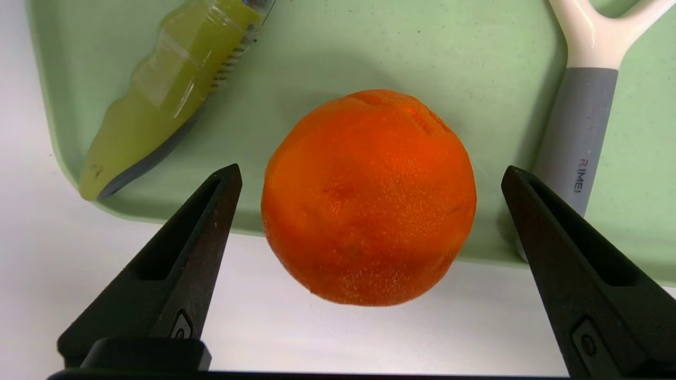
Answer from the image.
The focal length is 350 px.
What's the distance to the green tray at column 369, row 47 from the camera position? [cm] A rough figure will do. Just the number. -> 15
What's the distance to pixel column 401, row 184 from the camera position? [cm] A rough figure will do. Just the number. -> 9
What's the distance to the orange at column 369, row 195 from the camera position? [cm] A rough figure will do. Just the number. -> 9
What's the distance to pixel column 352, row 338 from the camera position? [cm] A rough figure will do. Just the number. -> 20
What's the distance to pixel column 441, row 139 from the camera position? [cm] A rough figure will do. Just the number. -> 10
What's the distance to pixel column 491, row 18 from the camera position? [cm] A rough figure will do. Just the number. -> 14
